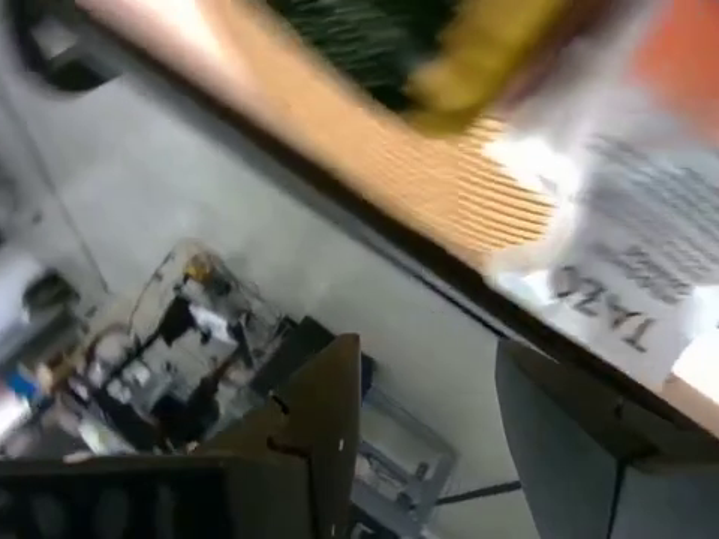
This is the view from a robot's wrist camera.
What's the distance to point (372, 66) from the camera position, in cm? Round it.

roughly 11 cm

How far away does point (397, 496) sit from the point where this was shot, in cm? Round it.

roughly 249 cm

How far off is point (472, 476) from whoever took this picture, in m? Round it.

roughly 2.72 m

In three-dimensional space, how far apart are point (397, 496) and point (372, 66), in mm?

roughly 2686 mm

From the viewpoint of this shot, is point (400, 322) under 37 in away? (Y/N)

N

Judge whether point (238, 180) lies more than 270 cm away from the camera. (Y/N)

N

